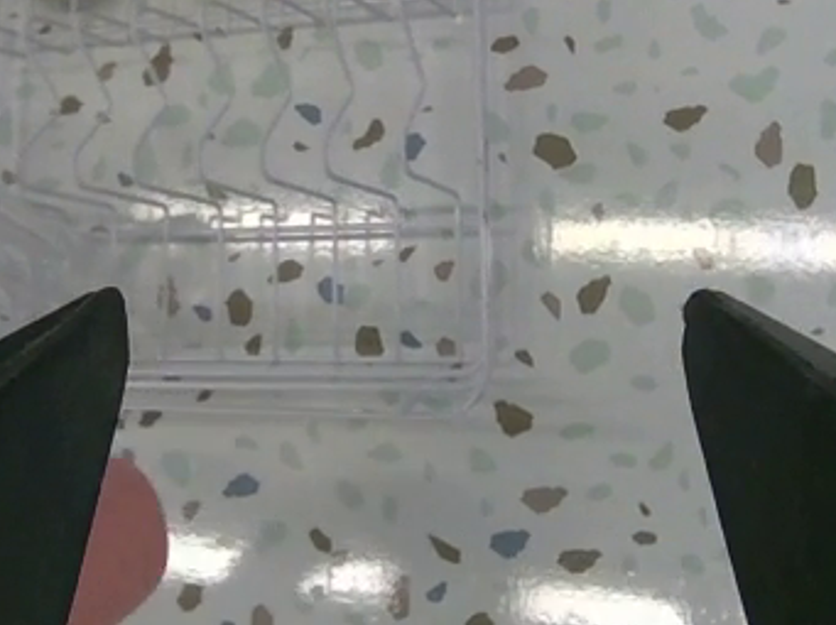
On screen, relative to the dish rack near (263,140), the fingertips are lower.
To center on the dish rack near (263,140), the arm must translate left.
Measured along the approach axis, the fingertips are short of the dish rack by 261 millimeters.
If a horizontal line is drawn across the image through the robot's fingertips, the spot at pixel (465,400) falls below it.
